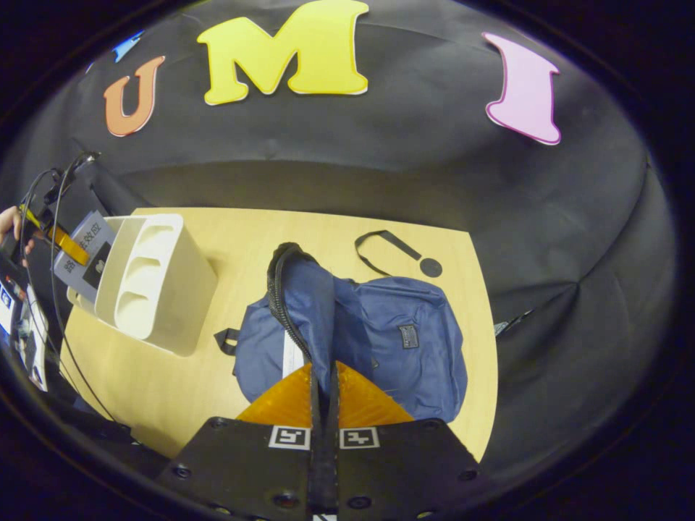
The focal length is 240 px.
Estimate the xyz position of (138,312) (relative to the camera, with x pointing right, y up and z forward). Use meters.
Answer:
(-0.324, -0.084, 0.256)

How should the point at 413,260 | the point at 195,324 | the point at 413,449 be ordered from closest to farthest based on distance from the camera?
the point at 413,449 → the point at 195,324 → the point at 413,260

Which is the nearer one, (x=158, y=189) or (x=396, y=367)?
(x=396, y=367)

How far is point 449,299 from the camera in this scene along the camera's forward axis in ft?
1.61

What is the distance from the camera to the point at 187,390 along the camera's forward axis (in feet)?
1.04

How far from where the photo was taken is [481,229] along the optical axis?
1.934 ft

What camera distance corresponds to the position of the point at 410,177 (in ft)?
1.63

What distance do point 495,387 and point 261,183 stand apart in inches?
30.47

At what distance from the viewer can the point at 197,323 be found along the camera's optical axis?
39.0 centimetres

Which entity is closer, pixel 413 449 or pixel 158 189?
pixel 413 449

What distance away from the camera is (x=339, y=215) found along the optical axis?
64.4 cm

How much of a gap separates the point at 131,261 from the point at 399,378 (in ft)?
1.68

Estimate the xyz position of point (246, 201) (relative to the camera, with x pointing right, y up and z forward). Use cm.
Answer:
(-28.3, 19.9, 62.4)

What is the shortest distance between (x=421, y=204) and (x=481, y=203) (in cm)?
15.6

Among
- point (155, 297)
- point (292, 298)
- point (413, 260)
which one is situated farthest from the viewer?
point (413, 260)

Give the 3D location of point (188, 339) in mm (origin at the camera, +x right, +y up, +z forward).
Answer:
(-301, -166, 356)

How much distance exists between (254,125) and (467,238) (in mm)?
628

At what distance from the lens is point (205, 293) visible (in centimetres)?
43.2

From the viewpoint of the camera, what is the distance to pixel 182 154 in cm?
48.1

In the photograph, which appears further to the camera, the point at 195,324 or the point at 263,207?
the point at 263,207

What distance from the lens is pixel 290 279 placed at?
0.15 m

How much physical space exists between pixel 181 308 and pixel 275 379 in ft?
0.72

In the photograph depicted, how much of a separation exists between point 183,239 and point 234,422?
0.39 meters
